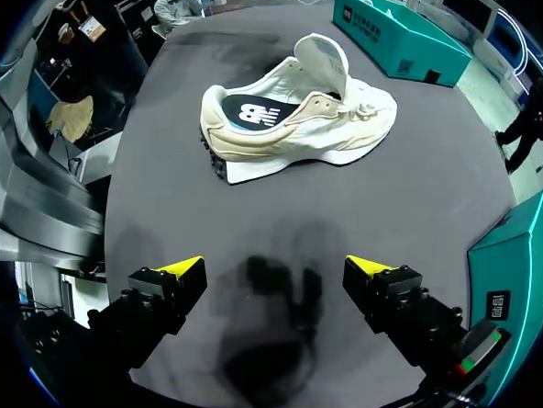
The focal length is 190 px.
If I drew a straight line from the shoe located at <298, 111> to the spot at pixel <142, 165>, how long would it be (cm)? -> 28.2 cm.
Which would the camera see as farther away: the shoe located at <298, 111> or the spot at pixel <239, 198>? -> The spot at pixel <239, 198>.
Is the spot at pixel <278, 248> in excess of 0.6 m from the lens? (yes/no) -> No.
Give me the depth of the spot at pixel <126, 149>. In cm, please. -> 30.4 cm.
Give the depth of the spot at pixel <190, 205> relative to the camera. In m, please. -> 0.258 m.
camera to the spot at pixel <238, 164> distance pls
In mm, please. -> 236 mm.
